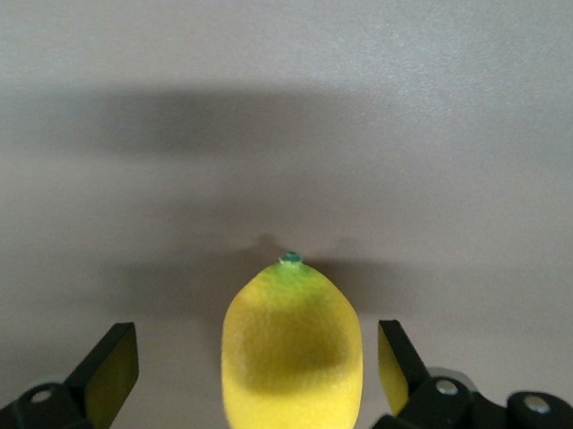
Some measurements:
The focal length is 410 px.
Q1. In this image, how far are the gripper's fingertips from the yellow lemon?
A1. 0.9 inches

